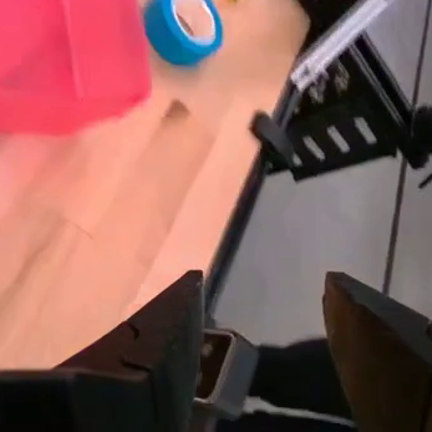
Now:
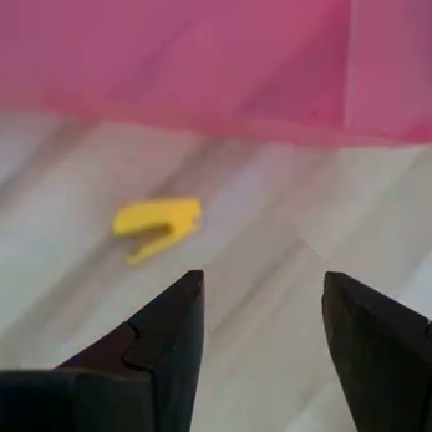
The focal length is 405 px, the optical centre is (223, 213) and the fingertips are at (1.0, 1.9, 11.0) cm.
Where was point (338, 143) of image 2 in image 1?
[76, 120]
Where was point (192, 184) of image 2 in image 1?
out of view
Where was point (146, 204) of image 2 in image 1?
out of view
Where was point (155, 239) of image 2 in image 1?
out of view
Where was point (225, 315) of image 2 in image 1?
out of view
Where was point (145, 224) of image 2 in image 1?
out of view
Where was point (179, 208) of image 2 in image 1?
out of view
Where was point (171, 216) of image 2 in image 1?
out of view
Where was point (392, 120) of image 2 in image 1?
[115, 91]
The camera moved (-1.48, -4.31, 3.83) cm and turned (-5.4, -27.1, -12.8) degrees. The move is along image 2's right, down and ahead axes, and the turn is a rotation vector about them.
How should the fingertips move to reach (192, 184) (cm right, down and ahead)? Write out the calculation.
Match in image 1: out of view, so can't triangulate
Estimated depth ≈ 19.7 cm
Right of the camera = (x − centre x) × depth / focal length = (192 − 223) × 19.7 / 405 = -1.5 cm
Down from the camera = (y − centre y) × depth / focal length = (184 − 213) × 19.7 / 405 = -1.4 cm
From the fingertips = (right, down, depth) − fingertips = (-1.5, -1.4, 19.7) − (1.0, 1.9, 11.0) = (-2.5, -3.3, 8.7) cm
Between the fingers? no
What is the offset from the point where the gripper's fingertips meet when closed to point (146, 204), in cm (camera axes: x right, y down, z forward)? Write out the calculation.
Match in image 1: out of view, so can't triangulate
Estimated depth ≈ 17.7 cm
Right of the camera = (x − centre x) × depth / focal length = (146 − 223) × 17.7 / 405 = -3.4 cm
Down from the camera = (y − centre y) × depth / focal length = (204 − 213) × 17.7 / 405 = -0.4 cm
From the fingertips = (right, down, depth) − fingertips = (-3.4, -0.4, 17.7) − (1.0, 1.9, 11.0) = (-4.4, -2.3, 6.7) cm
Between the fingers? no
